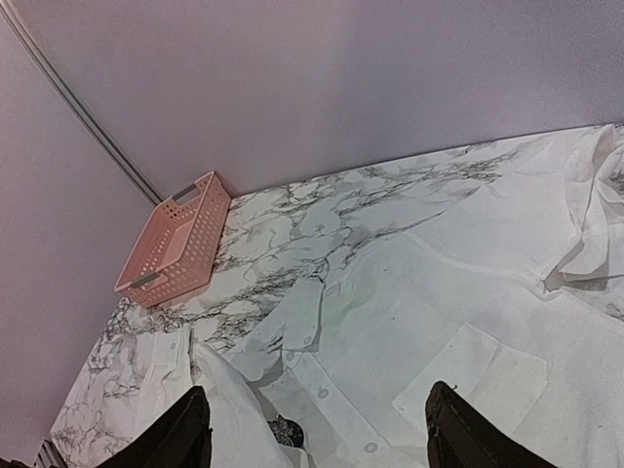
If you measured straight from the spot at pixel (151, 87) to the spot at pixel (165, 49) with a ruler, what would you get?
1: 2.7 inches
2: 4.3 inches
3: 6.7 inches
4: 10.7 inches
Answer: 2
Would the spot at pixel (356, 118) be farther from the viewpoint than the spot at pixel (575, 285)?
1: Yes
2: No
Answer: 1
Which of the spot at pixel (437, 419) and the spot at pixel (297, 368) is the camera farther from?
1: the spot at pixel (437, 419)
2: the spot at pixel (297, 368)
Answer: 2
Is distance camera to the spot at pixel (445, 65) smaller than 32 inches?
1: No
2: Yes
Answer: 2
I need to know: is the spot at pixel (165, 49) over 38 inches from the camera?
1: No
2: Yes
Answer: 1
